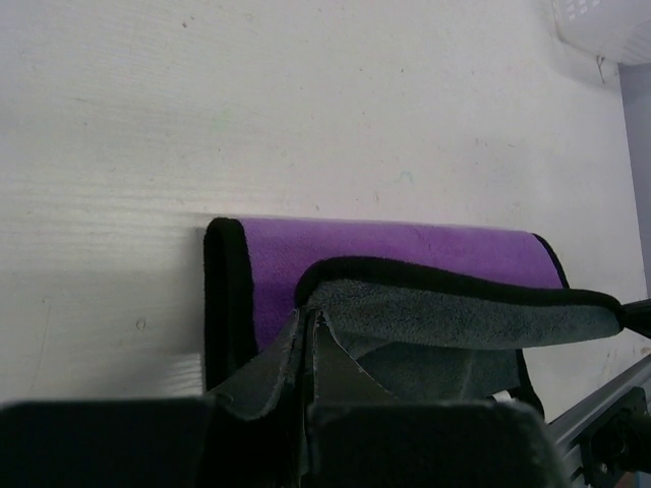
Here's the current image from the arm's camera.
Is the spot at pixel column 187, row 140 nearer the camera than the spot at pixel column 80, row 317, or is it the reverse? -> The spot at pixel column 80, row 317
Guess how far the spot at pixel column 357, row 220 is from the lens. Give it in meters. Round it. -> 0.25 meters
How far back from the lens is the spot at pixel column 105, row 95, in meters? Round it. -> 0.17 meters
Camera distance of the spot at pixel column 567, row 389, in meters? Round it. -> 0.42 meters
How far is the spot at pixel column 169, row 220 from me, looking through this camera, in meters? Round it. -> 0.18 meters
